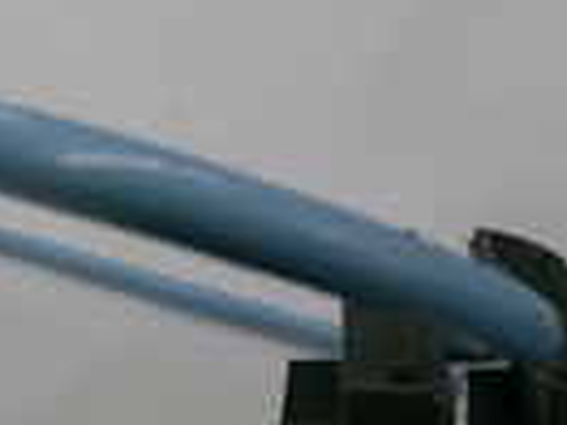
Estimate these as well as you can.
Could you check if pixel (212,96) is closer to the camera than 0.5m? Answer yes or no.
yes
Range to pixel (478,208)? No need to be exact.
~0.28m
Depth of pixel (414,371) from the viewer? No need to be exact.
~0.08m
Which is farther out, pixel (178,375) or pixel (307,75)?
pixel (307,75)
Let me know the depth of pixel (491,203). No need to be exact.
~0.28m
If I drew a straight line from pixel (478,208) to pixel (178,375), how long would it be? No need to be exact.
~0.11m
